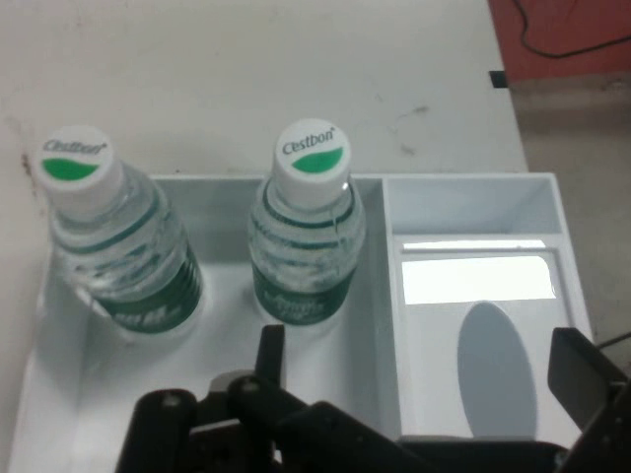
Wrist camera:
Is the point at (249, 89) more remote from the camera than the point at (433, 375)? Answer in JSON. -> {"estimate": true}
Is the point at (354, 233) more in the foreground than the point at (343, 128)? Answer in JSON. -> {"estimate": true}
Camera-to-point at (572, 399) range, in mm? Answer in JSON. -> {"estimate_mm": 158}
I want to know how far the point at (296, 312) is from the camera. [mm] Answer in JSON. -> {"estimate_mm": 338}
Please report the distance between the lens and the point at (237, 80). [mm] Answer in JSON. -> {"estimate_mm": 480}
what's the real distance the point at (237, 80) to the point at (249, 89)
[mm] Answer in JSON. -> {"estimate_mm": 13}
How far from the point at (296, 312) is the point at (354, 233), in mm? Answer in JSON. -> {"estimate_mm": 76}
